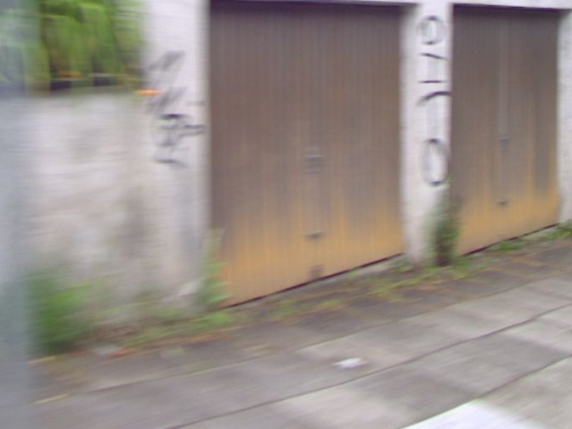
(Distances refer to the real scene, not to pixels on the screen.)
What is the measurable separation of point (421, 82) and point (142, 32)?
9.21 feet

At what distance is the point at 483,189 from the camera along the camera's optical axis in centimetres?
790

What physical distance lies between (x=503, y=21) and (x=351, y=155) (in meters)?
2.45

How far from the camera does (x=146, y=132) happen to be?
16.2 ft

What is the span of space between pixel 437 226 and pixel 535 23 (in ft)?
8.28

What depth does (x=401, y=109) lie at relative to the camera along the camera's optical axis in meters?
6.87

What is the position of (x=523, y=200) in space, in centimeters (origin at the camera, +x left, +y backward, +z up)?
(-231, -846, 15)

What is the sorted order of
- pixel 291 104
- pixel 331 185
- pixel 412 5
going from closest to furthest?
pixel 291 104
pixel 331 185
pixel 412 5

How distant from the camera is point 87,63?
185 inches

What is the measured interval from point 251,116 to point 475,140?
2.82 m

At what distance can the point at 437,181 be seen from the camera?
7140mm

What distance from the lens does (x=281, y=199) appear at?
5.96m

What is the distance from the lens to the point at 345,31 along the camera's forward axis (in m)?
6.23

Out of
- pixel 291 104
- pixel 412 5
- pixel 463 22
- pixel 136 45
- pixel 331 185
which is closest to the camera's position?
pixel 136 45

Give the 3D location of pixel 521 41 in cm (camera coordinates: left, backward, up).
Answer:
(-226, -816, 161)

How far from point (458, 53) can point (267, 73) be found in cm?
235

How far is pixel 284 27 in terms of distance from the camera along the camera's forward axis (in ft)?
18.9

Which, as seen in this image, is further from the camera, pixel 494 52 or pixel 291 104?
pixel 494 52

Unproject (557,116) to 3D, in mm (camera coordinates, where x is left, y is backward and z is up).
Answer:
(-2789, -8862, 977)

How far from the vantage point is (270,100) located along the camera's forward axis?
227 inches

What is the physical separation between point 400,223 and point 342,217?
743 mm

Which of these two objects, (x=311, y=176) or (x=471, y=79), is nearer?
(x=311, y=176)

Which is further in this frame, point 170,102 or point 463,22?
point 463,22
